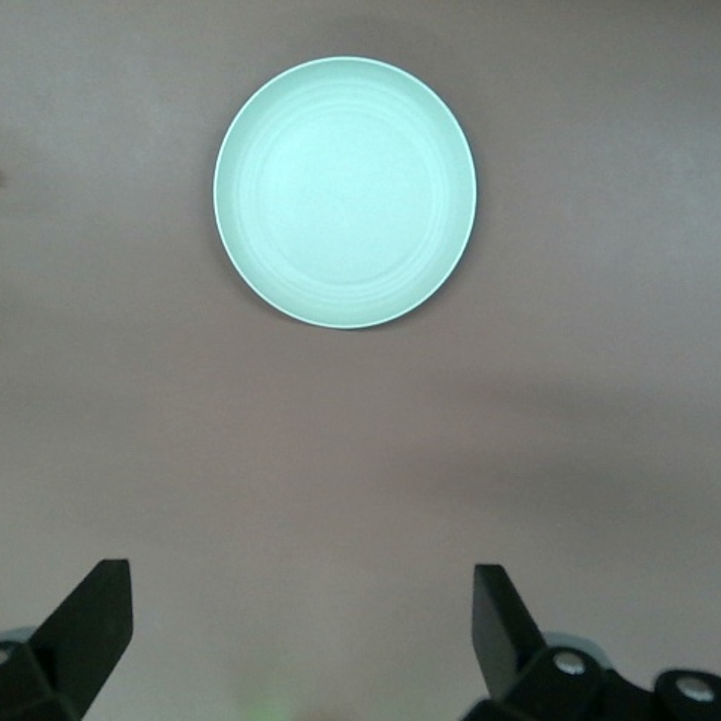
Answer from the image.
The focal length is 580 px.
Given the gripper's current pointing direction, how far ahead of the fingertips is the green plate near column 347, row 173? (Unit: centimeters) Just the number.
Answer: 37.4
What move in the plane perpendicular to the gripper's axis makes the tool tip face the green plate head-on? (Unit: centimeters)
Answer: right by 1.6, up by 18.5
